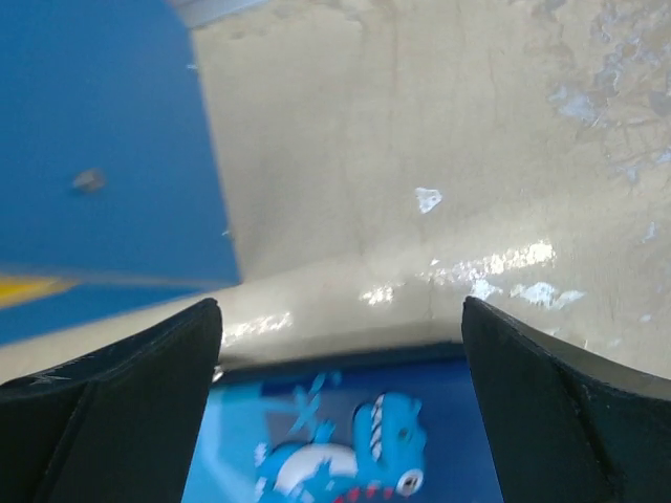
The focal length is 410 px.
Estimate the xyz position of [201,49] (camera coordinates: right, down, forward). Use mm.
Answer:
(-108, -158, 311)

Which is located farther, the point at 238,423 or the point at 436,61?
the point at 436,61

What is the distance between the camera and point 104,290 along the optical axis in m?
0.29

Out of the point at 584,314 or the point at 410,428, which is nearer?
the point at 410,428

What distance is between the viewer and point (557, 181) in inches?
10.37

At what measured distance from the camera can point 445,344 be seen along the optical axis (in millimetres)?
242

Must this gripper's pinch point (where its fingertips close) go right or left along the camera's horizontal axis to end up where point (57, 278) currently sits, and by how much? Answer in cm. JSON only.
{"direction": "left", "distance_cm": 9.6}

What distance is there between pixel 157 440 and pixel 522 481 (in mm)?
89

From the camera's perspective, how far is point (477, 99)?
10.88 inches

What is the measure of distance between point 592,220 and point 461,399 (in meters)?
0.14

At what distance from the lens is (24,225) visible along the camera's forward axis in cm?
12.7

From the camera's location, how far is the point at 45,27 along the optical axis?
0.512 feet

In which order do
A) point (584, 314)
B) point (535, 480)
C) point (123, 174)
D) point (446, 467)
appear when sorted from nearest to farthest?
1. point (535, 480)
2. point (123, 174)
3. point (446, 467)
4. point (584, 314)

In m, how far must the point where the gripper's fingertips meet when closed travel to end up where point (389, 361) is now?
0.10

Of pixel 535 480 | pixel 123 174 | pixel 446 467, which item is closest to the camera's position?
pixel 535 480

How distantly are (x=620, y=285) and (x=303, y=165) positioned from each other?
0.22m

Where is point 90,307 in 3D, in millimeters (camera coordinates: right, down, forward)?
(-182, 36, 294)

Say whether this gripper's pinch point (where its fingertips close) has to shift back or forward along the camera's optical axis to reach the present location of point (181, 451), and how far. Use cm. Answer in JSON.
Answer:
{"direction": "back", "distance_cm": 3.6}

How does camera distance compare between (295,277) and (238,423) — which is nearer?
(238,423)

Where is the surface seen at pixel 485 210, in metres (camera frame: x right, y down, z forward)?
(0.092, -0.031, 0.268)

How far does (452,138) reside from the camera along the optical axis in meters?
0.28

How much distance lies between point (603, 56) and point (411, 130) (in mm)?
133

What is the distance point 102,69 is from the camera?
185mm

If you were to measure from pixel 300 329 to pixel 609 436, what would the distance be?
225 millimetres

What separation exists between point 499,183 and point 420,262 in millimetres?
73

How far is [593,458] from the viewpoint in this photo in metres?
0.07

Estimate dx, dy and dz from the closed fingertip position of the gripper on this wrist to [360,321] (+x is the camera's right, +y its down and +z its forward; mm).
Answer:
(12, 24, 123)
